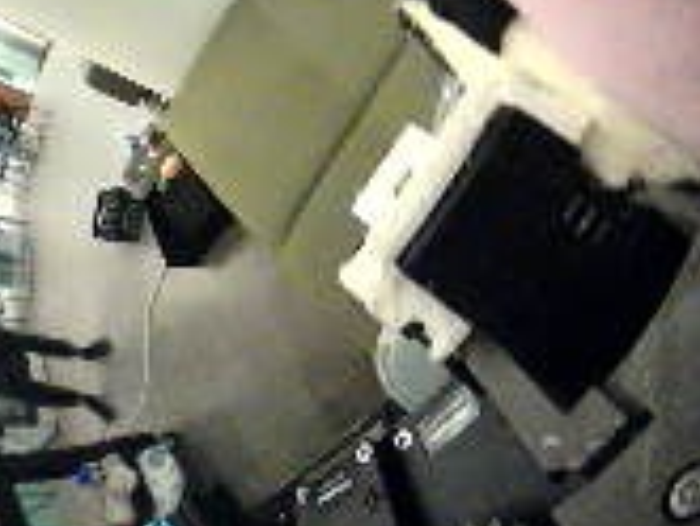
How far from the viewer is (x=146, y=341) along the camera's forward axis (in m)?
1.467

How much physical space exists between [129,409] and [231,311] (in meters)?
1.071

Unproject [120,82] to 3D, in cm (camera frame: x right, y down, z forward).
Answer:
(-140.4, -103.0, 140.7)

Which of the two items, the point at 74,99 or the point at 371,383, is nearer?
the point at 371,383

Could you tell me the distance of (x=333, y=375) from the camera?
1.016 m

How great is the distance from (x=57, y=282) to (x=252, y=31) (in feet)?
10.067

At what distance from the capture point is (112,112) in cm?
200.0

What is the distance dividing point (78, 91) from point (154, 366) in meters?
3.710

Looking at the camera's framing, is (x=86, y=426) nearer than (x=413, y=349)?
No

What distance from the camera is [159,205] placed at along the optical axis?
1.349 metres

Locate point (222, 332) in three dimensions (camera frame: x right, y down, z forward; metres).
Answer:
(-0.489, 0.296, 1.222)

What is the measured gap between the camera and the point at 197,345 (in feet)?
4.221

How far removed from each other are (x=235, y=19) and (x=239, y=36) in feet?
0.268

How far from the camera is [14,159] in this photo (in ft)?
10.582

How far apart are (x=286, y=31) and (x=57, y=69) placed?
21.359 feet

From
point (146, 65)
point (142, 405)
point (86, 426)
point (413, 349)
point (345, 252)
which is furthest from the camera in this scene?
point (86, 426)

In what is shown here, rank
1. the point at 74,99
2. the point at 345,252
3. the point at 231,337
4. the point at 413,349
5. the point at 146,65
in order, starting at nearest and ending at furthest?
1. the point at 413,349
2. the point at 345,252
3. the point at 146,65
4. the point at 231,337
5. the point at 74,99

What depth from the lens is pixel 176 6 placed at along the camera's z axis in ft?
2.406

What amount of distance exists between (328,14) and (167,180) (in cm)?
107.2

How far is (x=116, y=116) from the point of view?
6.340ft

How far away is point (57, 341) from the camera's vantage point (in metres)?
1.420

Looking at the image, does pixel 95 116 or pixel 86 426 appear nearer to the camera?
pixel 86 426

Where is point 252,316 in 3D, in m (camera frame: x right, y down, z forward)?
(-0.350, 0.206, 1.158)
